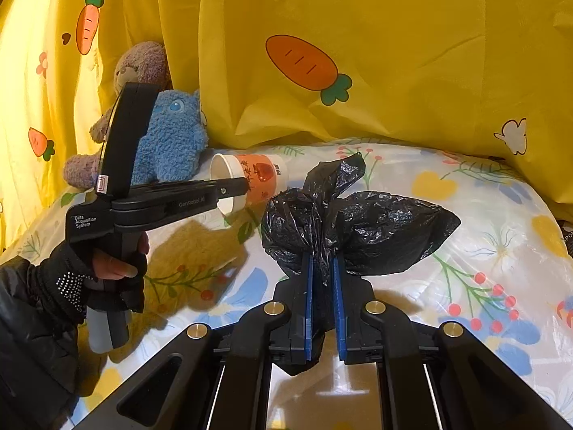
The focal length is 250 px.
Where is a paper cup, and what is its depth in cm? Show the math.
Position in the image: (266, 172)
Opposite edges: (244, 154), (255, 204)
Apparent size = √((255 − 244)² + (204 − 154)²) = 51 px
Physical size ≈ 5.8 cm
Distance from the camera = focal length × physical size / apparent size = 250 × 5.8 / 51 = 28.4 cm
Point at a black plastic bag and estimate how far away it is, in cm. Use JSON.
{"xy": [383, 233], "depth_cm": 11.4}
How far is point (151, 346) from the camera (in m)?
0.161
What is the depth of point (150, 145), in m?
0.353
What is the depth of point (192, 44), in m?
0.369
